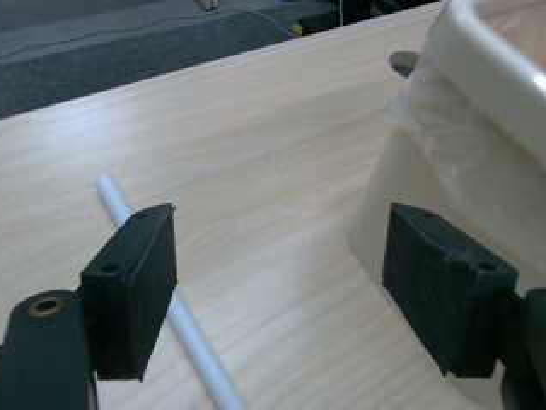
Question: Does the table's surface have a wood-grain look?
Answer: Yes, it does.

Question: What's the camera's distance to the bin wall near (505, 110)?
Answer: 4.7 inches

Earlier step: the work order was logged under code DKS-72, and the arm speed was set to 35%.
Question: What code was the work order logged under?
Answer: DKS-72

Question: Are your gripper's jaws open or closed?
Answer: Your gripper's jaws are open, with a wide gap between them.

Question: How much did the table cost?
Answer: I can't tell the table's price from a photo.

